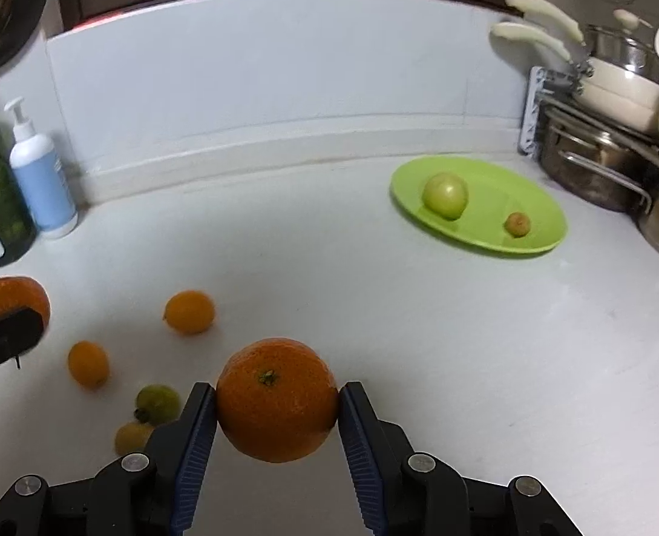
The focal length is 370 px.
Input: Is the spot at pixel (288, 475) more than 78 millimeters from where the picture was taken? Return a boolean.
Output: true
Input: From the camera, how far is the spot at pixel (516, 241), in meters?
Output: It's 0.36 meters away.
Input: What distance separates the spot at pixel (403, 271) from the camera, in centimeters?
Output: Around 33 centimeters.
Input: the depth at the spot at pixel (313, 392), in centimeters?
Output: It's roughly 11 centimeters from the lens.
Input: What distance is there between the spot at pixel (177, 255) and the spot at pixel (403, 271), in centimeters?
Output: I get 22 centimeters.
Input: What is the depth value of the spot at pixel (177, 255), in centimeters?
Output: Approximately 35 centimeters.
